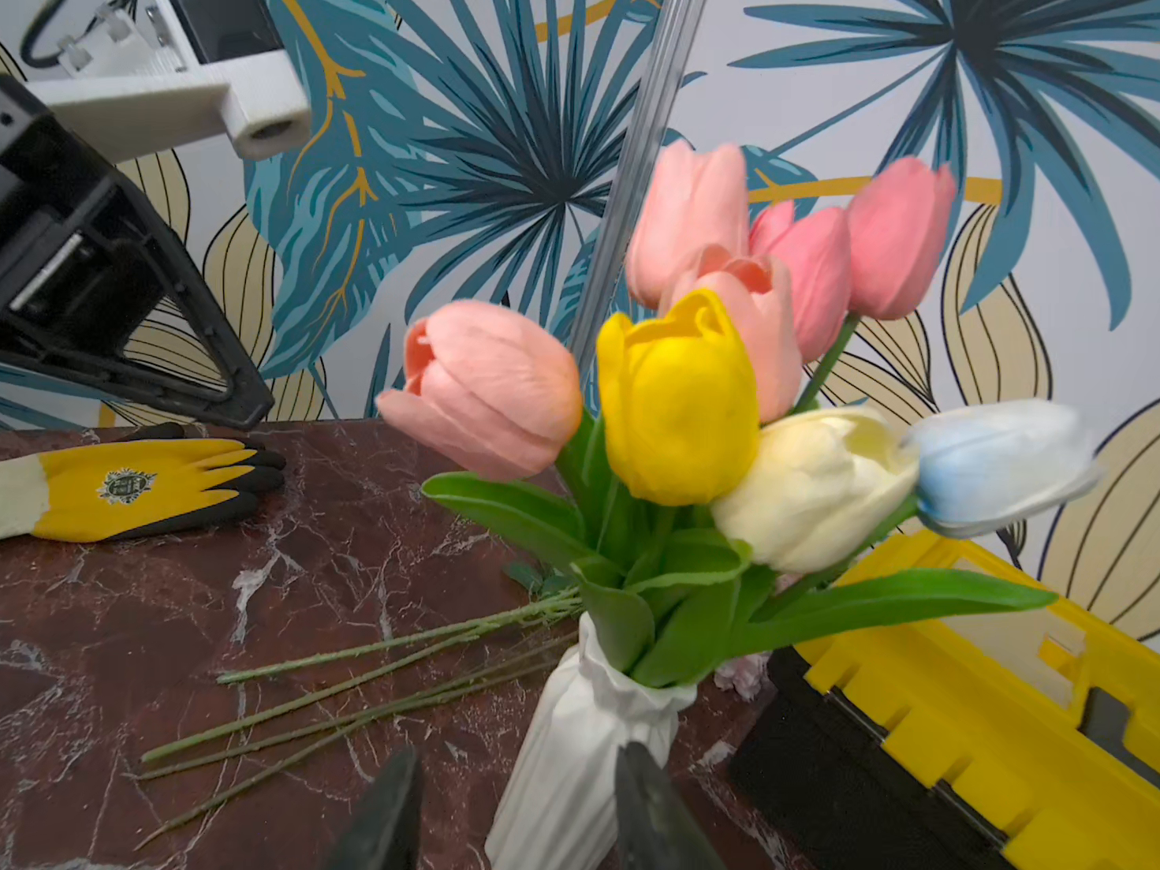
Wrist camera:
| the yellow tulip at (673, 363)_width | 3.1 cm |
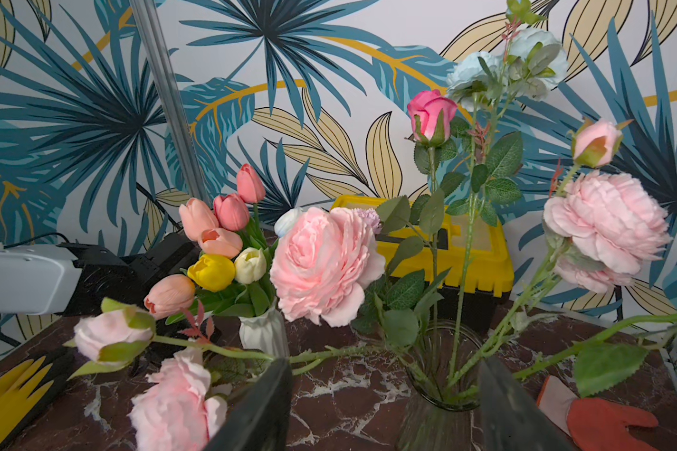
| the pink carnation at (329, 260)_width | 7.3 cm |
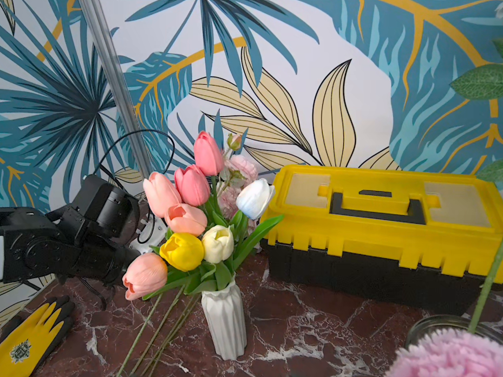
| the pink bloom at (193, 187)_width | 3.3 cm |
